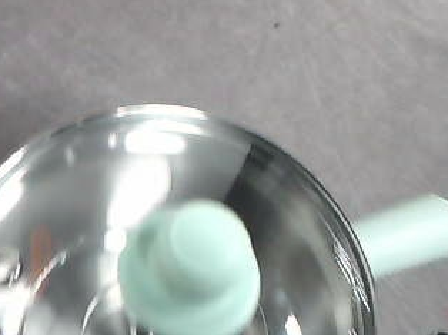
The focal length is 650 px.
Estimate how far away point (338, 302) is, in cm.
26.3
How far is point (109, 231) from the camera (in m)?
0.272
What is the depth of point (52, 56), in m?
0.449
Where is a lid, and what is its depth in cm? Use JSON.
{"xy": [161, 315], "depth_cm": 20.9}
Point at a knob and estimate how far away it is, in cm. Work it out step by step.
Pixel: (186, 272)
Endpoints: (123, 298), (255, 257)
Size in the image = sqrt((255 - 123)^2 + (298 - 257)^2) = 138 px
Real size ≈ 4.6 cm
Distance from the camera = focal length * real size / size in the image = 650 * 4.6 / 138 = 21.7 cm
